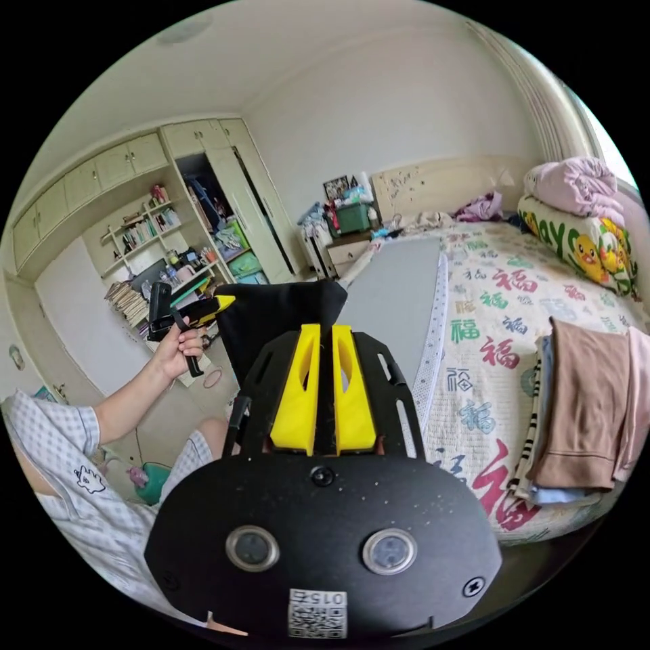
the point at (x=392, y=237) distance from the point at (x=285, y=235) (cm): 225
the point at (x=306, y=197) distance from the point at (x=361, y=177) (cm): 114
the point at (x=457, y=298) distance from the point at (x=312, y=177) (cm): 322
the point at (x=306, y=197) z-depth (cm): 298
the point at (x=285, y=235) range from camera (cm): 343
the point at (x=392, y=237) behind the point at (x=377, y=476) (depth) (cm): 201
